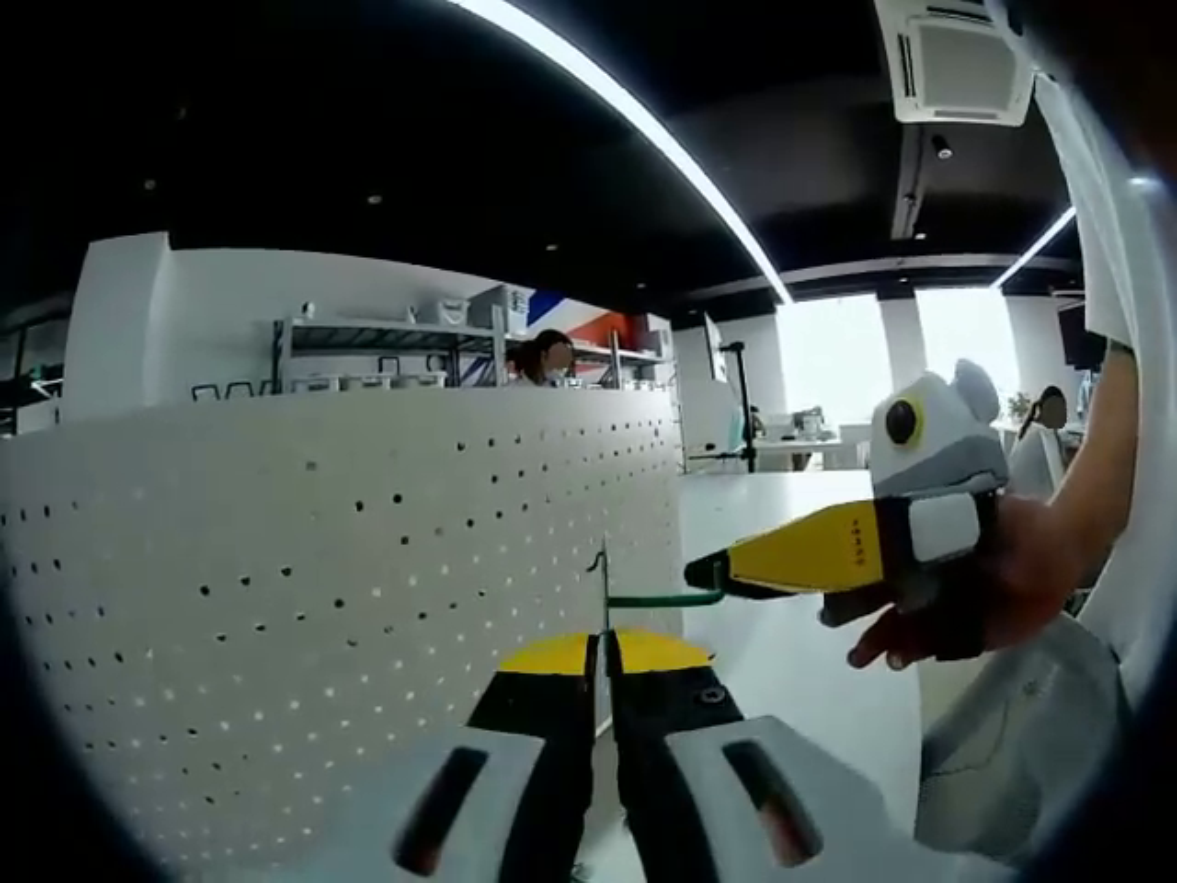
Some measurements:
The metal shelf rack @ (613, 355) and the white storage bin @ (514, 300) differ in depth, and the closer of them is the white storage bin.
